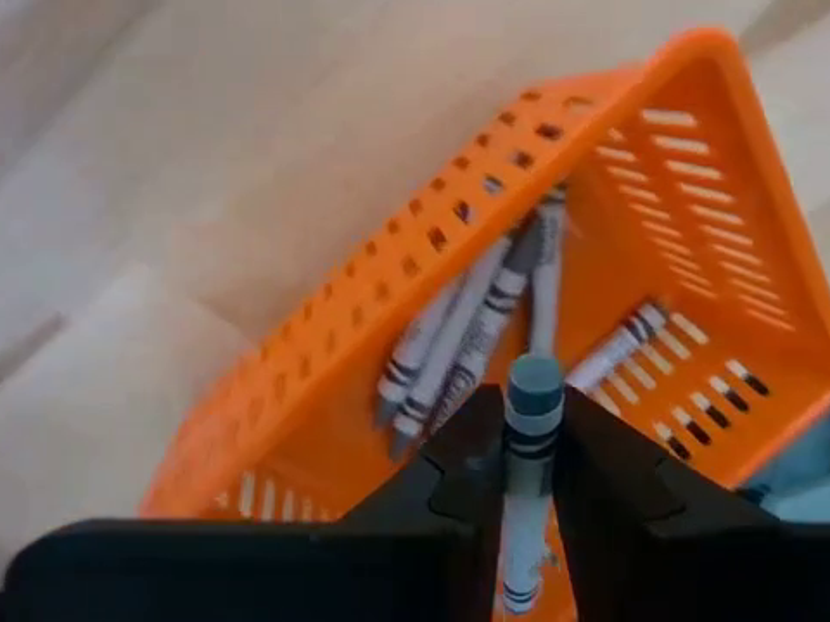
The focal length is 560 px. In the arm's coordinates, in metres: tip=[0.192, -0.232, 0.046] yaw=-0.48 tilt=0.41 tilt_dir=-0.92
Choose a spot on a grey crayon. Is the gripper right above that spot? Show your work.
Grey crayon: pixel (512, 279)
Going straight down, the gripper lands at: (450, 303)
Error right in the image ~ 0.017 m
Error up in the image ~ 0.004 m
Image right, in the arm's axes = (cos(yaw), sin(yaw)) = (cos(-0.48), sin(-0.48)) = (0.887, -0.462)
Image up, in the arm's axes = (-sin(yaw), cos(yaw)) = (0.462, 0.887)
Move = error right * image right + error up * image up = 0.017 * (0.887, -0.462) + 0.004 * (0.462, 0.887) = (0.017, -0.004) m
Target = tip + move = (0.192, -0.232) + (0.017, -0.004) = (0.209, -0.236) m
Length of the move = sqrt(0.017**2 + (-0.004)**2) = 0.017 m
Lined up (within 0.02 m)? 0.017 < 0.02, so yes
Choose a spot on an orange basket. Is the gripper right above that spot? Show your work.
Orange basket: pixel (689, 239)
Going straight down, the gripper lands at: (450, 303)
Error right in the image ~ 0.058 m
Error up in the image ~ 0.017 m
Image right, in the arm's axes = (cos(yaw), sin(yaw)) = (cos(-0.48), sin(-0.48)) = (0.887, -0.462)
Image up, in the arm's axes = (-sin(yaw), cos(yaw)) = (0.462, 0.887)
Move = error right * image right + error up * image up = 0.058 * (0.887, -0.462) + 0.017 * (0.462, 0.887) = (0.059, -0.012) m
Target = tip + move = (0.192, -0.232) + (0.059, -0.012) = (0.251, -0.244) m
Length of the move = sqrt(0.059**2 + (-0.012)**2) = 0.060 m
Lined up (within 0.02 m)? 0.060 >= 0.02, so no
